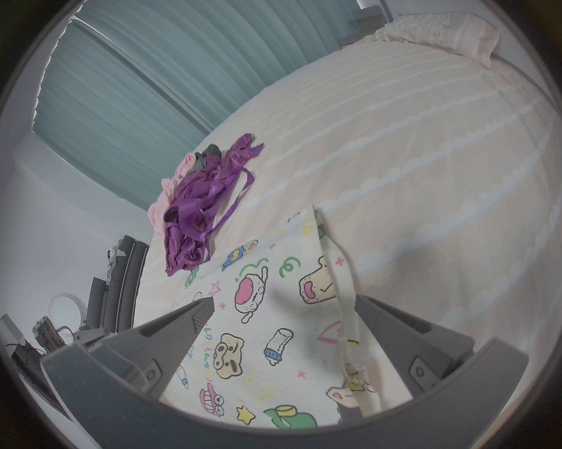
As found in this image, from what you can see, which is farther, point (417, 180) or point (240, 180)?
point (240, 180)

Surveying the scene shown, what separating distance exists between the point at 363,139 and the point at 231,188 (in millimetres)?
270

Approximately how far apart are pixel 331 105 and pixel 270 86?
2.743 ft

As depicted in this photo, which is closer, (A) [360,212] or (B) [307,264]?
(B) [307,264]

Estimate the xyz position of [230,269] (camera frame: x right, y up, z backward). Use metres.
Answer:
(-0.057, -0.051, -0.165)

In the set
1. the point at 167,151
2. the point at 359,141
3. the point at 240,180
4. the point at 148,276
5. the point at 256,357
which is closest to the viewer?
the point at 256,357

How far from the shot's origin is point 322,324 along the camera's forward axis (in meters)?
0.09

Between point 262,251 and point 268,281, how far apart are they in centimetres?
3.1

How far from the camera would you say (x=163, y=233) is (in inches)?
14.15

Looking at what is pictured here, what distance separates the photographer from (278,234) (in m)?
0.17

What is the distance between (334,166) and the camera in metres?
0.19

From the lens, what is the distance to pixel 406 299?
0.09m

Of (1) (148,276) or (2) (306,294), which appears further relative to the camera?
(1) (148,276)

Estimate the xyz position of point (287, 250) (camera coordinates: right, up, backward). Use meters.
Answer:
(0.006, -0.023, -0.137)

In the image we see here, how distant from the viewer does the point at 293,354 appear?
90mm

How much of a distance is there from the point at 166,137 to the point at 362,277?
5.856 feet

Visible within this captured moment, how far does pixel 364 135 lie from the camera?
0.18 meters

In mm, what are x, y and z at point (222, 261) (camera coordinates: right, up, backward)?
(-83, -51, -204)

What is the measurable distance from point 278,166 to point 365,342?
0.28 metres

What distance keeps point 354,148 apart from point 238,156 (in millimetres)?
269

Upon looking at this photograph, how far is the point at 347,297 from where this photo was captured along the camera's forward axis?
11.4cm

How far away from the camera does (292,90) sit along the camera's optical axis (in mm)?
469

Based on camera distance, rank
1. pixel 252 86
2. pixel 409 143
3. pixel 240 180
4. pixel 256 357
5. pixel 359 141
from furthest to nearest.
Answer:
pixel 252 86 → pixel 240 180 → pixel 359 141 → pixel 409 143 → pixel 256 357
